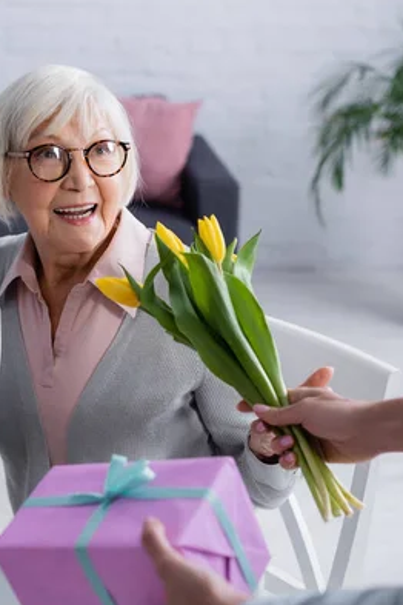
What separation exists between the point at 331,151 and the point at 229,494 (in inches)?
131

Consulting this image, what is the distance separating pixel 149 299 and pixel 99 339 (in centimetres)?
36

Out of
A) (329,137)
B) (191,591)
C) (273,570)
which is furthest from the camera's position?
(329,137)

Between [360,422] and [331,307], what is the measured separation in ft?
10.8

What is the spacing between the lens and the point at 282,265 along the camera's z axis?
5004 millimetres

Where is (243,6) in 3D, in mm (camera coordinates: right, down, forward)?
(169, -1180, 4655)

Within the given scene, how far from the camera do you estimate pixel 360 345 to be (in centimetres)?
423

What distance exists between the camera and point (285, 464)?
4.64 feet

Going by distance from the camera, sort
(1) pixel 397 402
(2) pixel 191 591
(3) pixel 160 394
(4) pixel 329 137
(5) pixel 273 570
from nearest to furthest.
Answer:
(2) pixel 191 591, (1) pixel 397 402, (3) pixel 160 394, (5) pixel 273 570, (4) pixel 329 137

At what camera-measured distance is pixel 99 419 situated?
1753mm

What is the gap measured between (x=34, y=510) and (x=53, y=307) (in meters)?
0.77

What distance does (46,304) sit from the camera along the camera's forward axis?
1.84m

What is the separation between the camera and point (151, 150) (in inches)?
168

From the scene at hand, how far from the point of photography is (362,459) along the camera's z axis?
1.37m

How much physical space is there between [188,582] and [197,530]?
0.07 metres

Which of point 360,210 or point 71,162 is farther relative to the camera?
point 360,210

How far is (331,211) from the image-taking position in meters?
4.94

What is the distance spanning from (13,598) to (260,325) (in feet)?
1.41

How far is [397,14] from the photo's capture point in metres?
4.74

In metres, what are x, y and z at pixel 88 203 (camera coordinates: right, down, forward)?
(-0.17, -0.15, 1.80)

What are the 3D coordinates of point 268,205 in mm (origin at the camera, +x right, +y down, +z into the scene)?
(281, -406, 4914)

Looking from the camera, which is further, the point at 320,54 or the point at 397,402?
the point at 320,54

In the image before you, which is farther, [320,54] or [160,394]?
[320,54]
